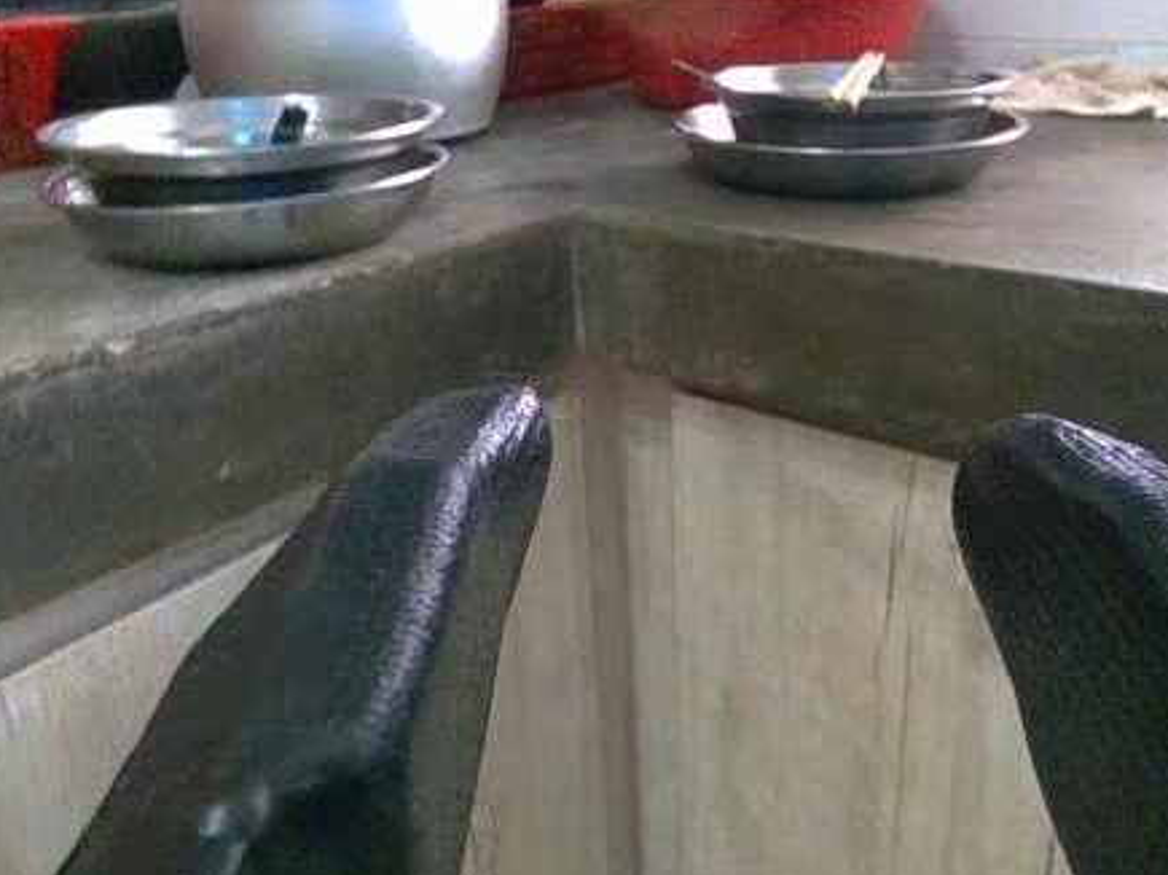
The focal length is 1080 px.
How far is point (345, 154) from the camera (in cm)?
41.8
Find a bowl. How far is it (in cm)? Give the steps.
Position in the image: (358, 17)
Opposite edges: (185, 33), (507, 39)
Apparent size = √((507 - 185)² + (39 - 33)²) = 322 px
Physical size ≈ 19.6 cm
Distance = focal length · physical size / apparent size = 1080 · 19.6 / 322 = 65.7 cm
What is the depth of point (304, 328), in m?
0.40
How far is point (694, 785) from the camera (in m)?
0.62
